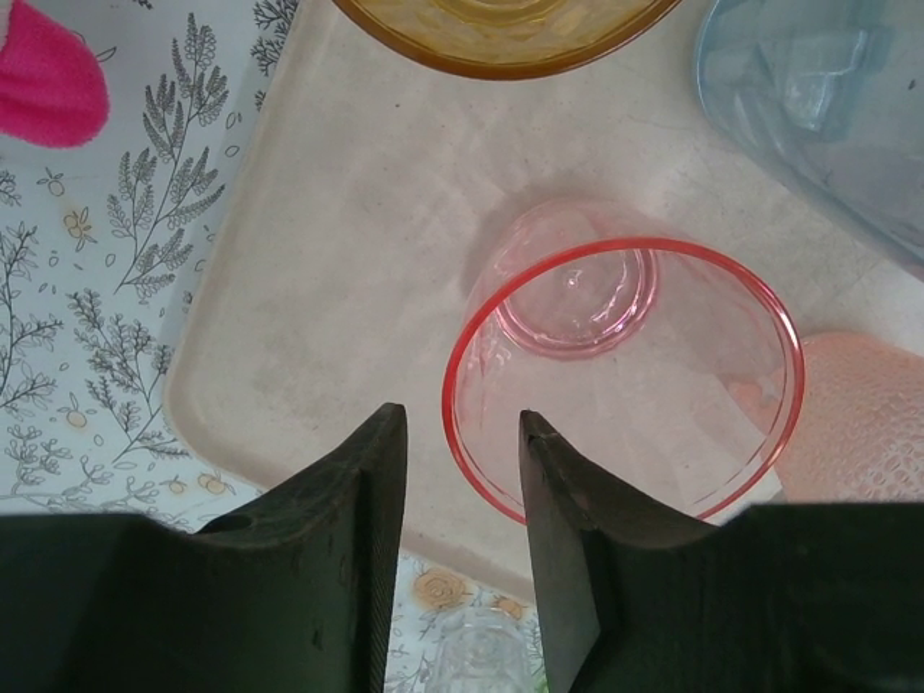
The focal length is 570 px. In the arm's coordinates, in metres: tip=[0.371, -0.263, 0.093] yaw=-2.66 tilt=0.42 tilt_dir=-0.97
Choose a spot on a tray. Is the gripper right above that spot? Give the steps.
Tray: pixel (334, 260)
Spot straight below the gripper: (474, 311)
Error right in the picture ≈ -0.053 m
Error up in the picture ≈ 0.020 m
Picture right, in the arm's axes = (cos(yaw), sin(yaw)) = (cos(-2.66), sin(-2.66)) = (-0.886, -0.463)
Picture up, in the arm's axes = (-sin(yaw), cos(yaw)) = (0.463, -0.886)
Move = error right * picture right + error up * picture up = -0.053 * (-0.886, -0.463) + 0.020 * (0.463, -0.886) = (0.056, 0.007) m
New position = tip + move = (0.371, -0.263) + (0.056, 0.007) = (0.427, -0.256) m
Length of the move = sqrt(0.056^2 + 0.007^2) = 0.056 m
Lined up (within 0.02 m)? 0.056 >= 0.02, so no
